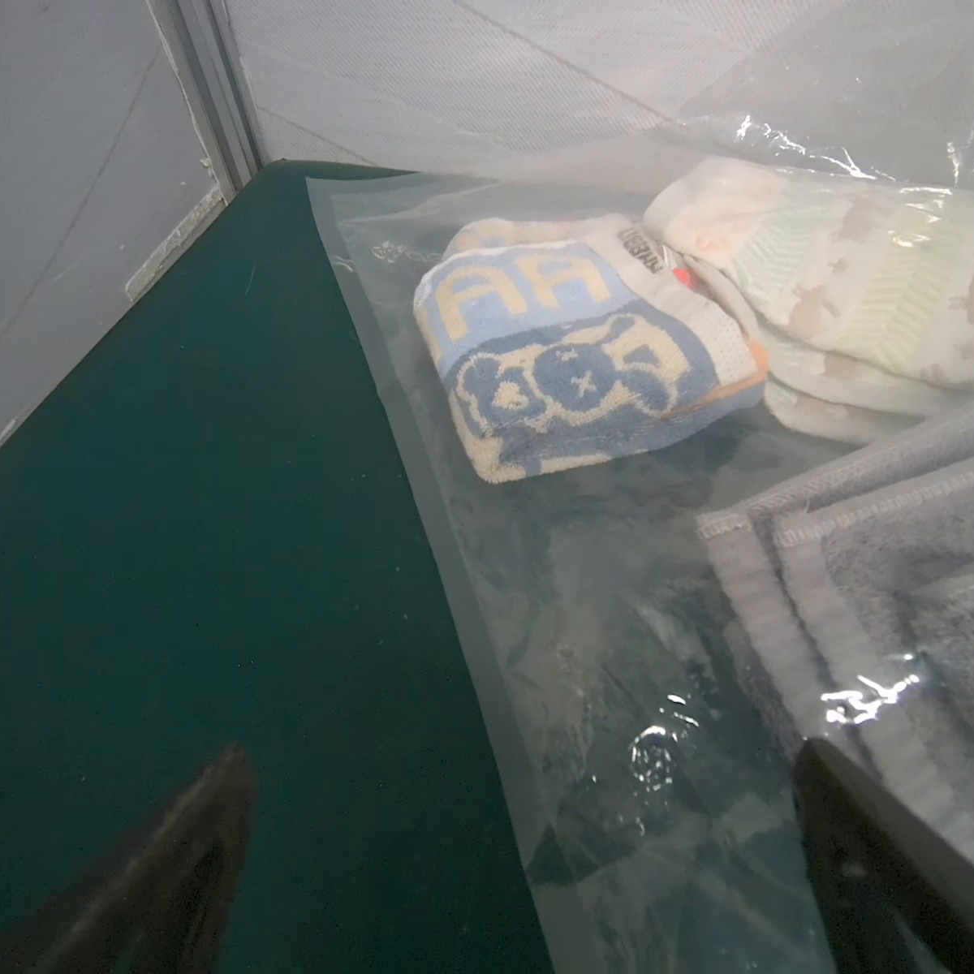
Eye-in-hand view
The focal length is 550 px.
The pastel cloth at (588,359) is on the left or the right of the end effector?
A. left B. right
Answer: B. right
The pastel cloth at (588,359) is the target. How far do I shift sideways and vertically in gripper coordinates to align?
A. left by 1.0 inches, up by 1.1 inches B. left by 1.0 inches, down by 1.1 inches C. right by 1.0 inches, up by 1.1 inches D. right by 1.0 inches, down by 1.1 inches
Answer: C. right by 1.0 inches, up by 1.1 inches
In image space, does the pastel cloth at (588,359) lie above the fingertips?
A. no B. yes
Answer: B. yes
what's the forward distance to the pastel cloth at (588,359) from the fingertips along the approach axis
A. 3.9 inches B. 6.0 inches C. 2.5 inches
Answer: B. 6.0 inches
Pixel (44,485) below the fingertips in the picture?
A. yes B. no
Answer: B. no
